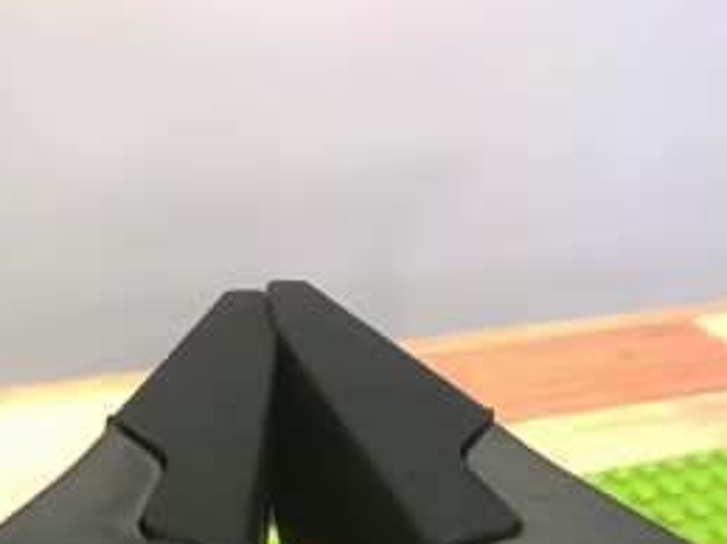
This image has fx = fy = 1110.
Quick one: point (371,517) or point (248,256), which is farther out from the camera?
point (248,256)
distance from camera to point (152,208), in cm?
about 112.3cm
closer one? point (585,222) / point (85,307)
point (85,307)
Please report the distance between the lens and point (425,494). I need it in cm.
about 6.8cm
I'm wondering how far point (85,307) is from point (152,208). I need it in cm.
about 12.5cm
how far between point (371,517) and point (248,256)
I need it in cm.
about 113.3cm
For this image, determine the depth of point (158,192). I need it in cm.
about 112.0cm
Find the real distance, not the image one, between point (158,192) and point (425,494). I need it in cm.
about 107.7cm
